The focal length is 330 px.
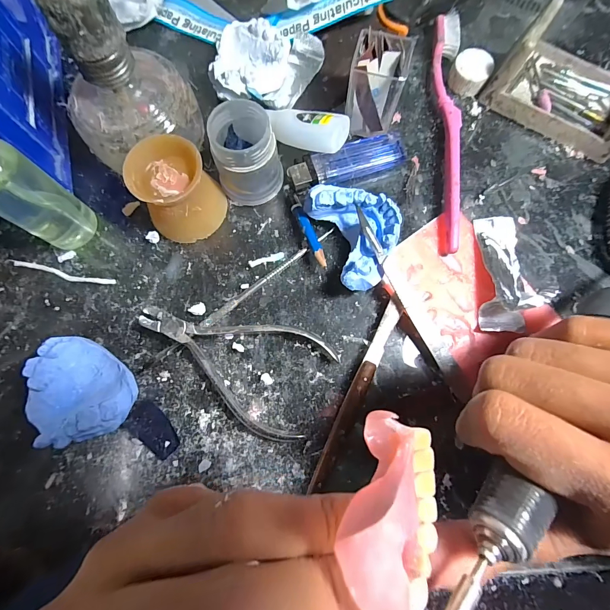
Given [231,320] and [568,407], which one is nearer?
[568,407]

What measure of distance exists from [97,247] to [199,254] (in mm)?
71

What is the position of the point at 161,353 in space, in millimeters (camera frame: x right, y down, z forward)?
(-92, 31, 211)

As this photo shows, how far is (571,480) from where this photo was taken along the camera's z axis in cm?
9.1

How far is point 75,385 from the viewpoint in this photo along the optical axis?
0.20 meters

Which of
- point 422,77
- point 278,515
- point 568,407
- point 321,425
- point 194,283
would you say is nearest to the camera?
point 278,515

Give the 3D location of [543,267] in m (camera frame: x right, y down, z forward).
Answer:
(0.162, -0.025, 0.225)

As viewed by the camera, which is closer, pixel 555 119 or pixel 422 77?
pixel 555 119

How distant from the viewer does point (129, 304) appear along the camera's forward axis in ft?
0.72

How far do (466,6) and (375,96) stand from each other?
5.73 inches

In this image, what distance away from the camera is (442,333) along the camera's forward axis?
212mm

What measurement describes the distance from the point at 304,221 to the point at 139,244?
0.12 meters

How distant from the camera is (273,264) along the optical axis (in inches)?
8.84

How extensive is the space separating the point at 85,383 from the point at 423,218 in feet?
0.80

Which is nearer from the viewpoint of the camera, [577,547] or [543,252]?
[577,547]

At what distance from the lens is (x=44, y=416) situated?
0.19 meters

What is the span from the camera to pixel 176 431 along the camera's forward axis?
7.92 inches

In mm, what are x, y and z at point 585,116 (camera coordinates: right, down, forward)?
(199, -134, 235)

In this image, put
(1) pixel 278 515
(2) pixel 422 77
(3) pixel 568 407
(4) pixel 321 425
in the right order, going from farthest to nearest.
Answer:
1. (2) pixel 422 77
2. (4) pixel 321 425
3. (3) pixel 568 407
4. (1) pixel 278 515

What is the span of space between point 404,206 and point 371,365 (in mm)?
114

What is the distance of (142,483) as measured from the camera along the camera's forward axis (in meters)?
0.20

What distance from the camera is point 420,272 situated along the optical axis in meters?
0.22

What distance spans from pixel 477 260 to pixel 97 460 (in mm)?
269
